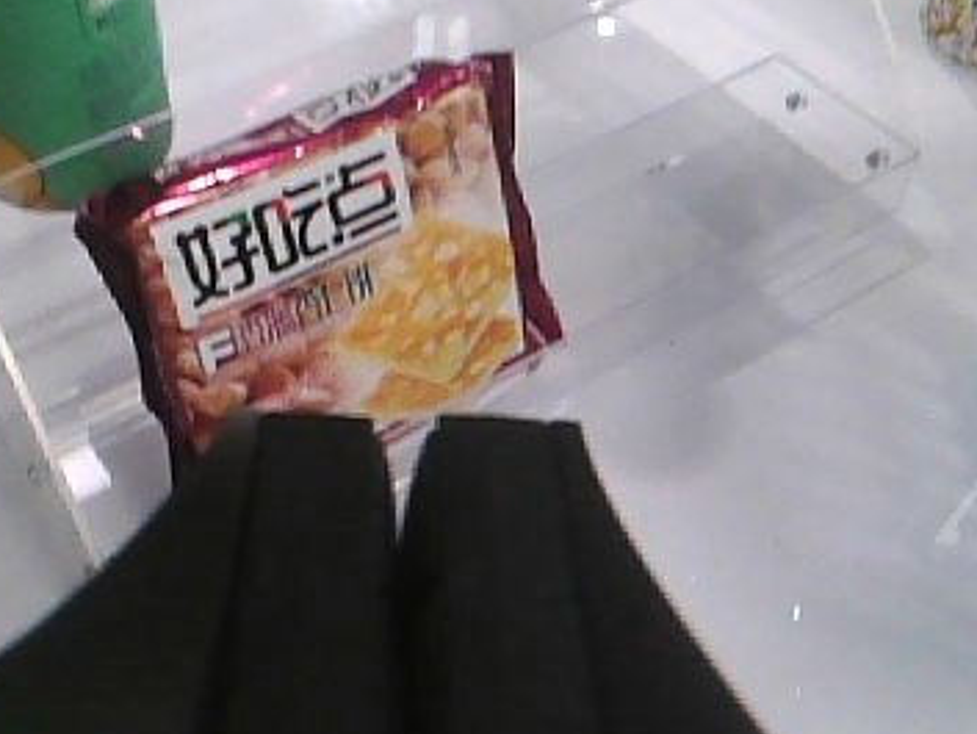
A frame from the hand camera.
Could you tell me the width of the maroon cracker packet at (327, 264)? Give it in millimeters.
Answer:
I'd put it at 134 mm.
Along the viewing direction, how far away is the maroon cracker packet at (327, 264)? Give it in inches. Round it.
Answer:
Its depth is about 16 in.
